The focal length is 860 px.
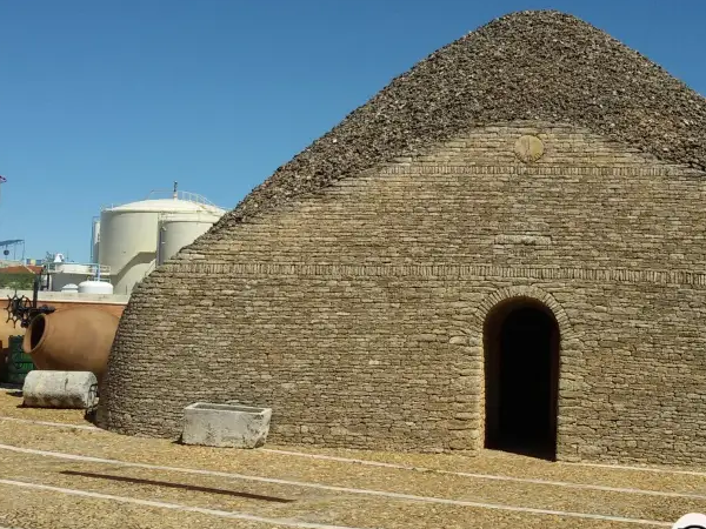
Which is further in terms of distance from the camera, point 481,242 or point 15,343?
point 15,343

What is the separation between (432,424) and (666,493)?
149 inches

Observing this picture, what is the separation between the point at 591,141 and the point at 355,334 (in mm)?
4992

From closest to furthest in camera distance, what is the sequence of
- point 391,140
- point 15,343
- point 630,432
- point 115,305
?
point 630,432 → point 391,140 → point 15,343 → point 115,305

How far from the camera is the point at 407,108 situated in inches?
654

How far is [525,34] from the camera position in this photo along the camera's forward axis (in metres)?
17.9

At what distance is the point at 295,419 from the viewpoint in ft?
46.3

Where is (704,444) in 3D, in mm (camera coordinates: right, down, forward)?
(5225, 2689, 12641)

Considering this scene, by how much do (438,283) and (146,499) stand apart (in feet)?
18.9

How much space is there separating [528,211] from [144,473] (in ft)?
22.9

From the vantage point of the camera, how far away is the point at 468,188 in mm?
14187

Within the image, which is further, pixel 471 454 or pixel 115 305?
pixel 115 305

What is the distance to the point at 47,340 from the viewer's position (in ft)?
62.4

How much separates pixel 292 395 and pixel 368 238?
2.85 m

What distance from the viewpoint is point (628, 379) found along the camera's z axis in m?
12.9

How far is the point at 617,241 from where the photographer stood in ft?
43.8

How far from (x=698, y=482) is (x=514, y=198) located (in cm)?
511

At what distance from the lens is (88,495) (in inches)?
397

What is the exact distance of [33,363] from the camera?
21.6 meters

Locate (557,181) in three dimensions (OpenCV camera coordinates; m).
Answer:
(3.33, -1.35, 13.89)

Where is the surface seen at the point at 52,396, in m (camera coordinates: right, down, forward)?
(-6.01, 2.65, 17.83)

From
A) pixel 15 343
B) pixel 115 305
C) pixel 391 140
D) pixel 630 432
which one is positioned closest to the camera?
pixel 630 432

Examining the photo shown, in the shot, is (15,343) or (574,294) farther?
(15,343)
